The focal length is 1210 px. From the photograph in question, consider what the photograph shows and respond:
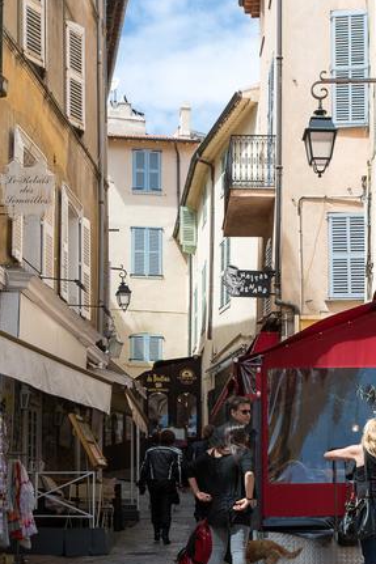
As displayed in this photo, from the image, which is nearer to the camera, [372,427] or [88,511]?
[372,427]

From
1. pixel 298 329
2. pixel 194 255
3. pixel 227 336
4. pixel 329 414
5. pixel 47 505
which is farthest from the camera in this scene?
pixel 194 255

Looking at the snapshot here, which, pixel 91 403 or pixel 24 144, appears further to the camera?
pixel 24 144

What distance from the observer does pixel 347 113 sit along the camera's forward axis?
20.4 meters

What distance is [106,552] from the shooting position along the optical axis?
606 inches

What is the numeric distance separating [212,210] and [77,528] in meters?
20.7

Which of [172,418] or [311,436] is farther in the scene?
[172,418]

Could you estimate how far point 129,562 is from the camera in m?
14.5

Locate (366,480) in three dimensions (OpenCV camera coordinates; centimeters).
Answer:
(156, 175, 1055)

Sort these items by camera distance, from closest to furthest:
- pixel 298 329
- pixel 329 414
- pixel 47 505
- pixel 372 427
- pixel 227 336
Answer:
pixel 372 427, pixel 329 414, pixel 47 505, pixel 298 329, pixel 227 336

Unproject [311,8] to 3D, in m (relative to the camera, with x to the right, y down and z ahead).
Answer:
(2.16, -4.80, 21.27)

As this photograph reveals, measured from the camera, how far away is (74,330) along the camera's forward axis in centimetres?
1980

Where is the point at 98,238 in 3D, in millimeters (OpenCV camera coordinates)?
(-1833, -888, 24952)

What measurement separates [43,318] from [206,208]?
21.0 meters

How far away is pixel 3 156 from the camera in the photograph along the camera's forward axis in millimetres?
15914

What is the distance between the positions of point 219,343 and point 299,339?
21.7 meters

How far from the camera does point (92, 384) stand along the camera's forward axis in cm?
1408

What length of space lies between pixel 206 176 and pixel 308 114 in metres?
16.4

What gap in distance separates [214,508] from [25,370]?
2343 millimetres

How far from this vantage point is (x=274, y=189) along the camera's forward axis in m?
23.2

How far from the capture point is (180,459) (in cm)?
1845

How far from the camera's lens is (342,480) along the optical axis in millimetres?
12617

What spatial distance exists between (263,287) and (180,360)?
671 inches
